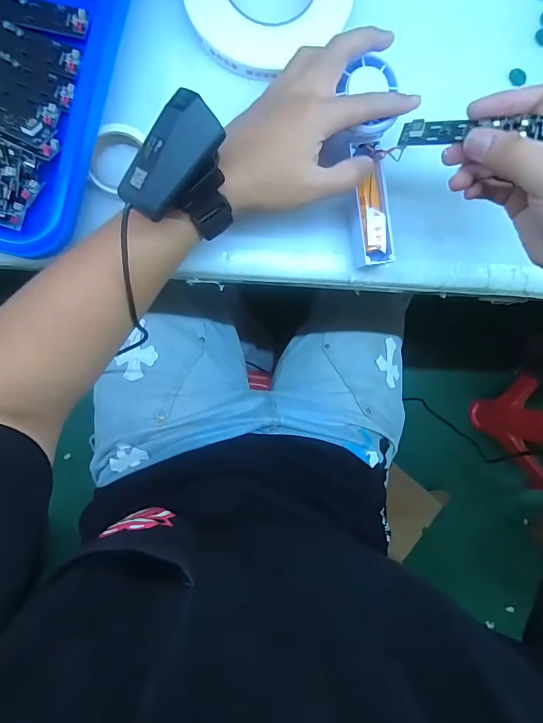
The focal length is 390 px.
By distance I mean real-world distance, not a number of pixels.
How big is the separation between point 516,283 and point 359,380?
9.35 inches

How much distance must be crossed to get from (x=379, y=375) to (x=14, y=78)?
493mm

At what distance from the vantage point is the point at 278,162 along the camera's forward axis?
26.5 centimetres

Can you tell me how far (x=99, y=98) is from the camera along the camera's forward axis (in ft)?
0.939

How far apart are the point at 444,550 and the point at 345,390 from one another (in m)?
1.055

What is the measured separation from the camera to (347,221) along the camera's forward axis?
1.096ft

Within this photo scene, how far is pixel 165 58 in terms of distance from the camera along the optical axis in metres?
0.317

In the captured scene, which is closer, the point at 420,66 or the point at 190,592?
the point at 190,592

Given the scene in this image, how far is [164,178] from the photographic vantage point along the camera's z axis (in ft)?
0.733

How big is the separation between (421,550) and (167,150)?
148.8 centimetres

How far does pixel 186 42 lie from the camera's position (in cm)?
31.8

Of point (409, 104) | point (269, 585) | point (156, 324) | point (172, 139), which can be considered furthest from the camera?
point (156, 324)

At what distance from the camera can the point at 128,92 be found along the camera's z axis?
312 mm

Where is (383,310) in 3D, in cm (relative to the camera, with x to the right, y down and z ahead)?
(19.8, -9.0, 68.5)

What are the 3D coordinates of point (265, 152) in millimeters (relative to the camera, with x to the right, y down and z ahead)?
(-4, -142, 263)

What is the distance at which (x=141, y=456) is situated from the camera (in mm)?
473

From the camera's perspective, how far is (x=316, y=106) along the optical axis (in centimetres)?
25.5

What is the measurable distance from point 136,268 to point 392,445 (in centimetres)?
42.7

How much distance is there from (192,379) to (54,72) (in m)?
0.326

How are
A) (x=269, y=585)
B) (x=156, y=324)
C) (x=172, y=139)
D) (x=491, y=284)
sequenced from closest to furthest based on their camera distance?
1. (x=172, y=139)
2. (x=269, y=585)
3. (x=491, y=284)
4. (x=156, y=324)

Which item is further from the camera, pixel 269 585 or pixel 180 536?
pixel 180 536

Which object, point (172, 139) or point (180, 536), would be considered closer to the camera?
point (172, 139)

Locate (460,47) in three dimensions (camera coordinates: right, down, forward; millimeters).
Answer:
(179, -297, 361)
